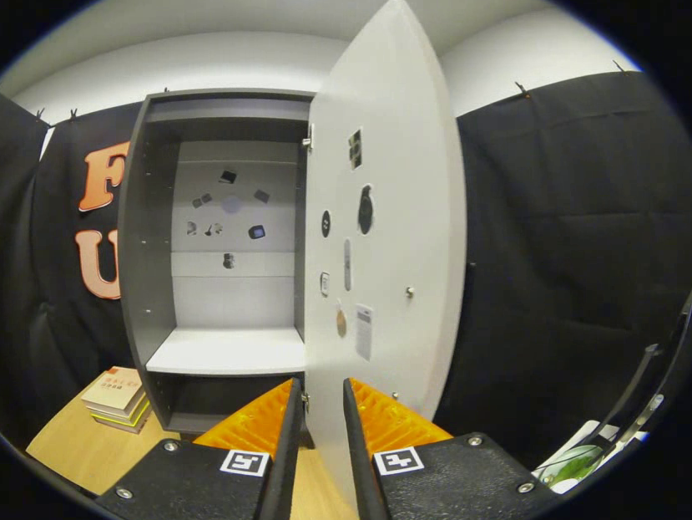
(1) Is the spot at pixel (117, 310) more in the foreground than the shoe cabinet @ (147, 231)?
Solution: no
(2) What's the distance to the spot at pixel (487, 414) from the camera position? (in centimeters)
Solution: I'd estimate 90.7 cm.
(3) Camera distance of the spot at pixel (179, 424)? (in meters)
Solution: Roughly 0.429 m from the viewpoint.
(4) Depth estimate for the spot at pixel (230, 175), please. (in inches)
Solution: 26.5 in, roughly.
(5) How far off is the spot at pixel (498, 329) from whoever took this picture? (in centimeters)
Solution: Depth: 96.4 cm.
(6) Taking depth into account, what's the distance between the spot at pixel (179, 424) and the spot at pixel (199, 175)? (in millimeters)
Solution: Approximately 732 mm.
